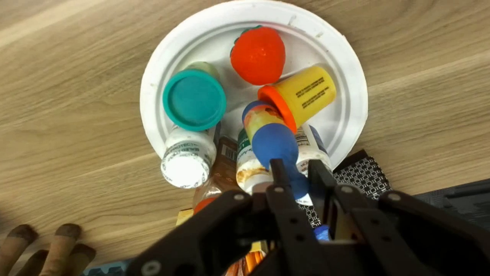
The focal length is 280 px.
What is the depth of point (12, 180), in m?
0.350
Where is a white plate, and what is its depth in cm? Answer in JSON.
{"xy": [153, 91], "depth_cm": 25.9}
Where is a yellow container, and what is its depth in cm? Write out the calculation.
Position in the image: (311, 93)
Edges: (287, 78), (316, 113)
Apparent size = sqrt((316 - 287)**2 + (113 - 78)**2) = 45 px
Real size ~ 3.8 cm
Distance = focal length * real size / apparent size = 280 * 3.8 / 45 = 23.6 cm
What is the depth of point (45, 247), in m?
0.425
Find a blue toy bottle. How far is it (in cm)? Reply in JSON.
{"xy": [275, 143], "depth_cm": 18.8}
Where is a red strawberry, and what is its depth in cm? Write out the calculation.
Position in the image: (258, 55)
Edges: (258, 27), (258, 85)
Apparent size = 85 - 27 = 58 px
Real size ~ 4.5 cm
Distance = focal length * real size / apparent size = 280 * 4.5 / 58 = 21.7 cm
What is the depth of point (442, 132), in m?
0.307
